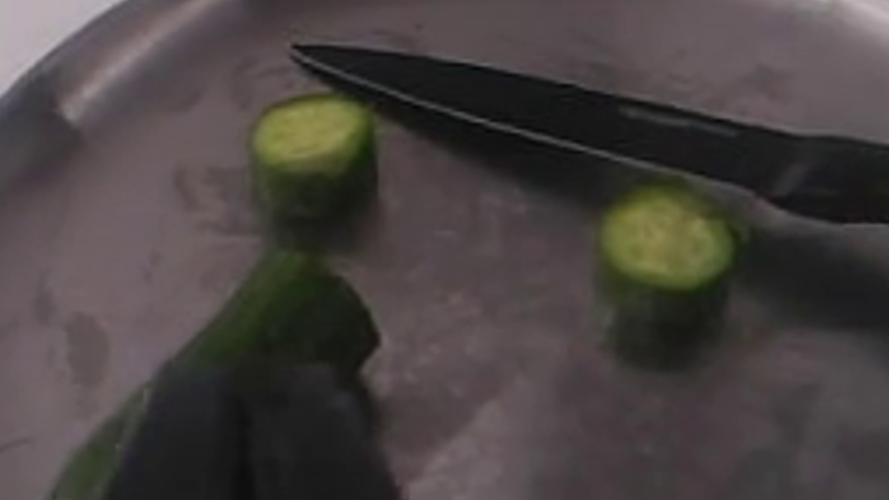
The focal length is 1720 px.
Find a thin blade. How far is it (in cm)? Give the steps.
Position in the image: (512, 106)
Endpoints: (296, 59), (792, 166)
Apparent size = sqrt((792 - 296)^2 + (166 - 59)^2) = 507 px
Physical size ≈ 11.3 cm
Depth = focal length * physical size / apparent size = 1720 * 11.3 / 507 = 38.3 cm
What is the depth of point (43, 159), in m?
0.375
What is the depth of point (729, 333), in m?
0.320
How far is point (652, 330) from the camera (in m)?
0.322
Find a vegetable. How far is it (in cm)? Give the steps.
Position in the image: (309, 141)
Endpoints: (307, 95), (323, 220)
Apparent size = sqrt((323 - 307)^2 + (220 - 95)^2) = 126 px
Physical size ≈ 2.8 cm
Depth = focal length * physical size / apparent size = 1720 * 2.8 / 126 = 38.2 cm
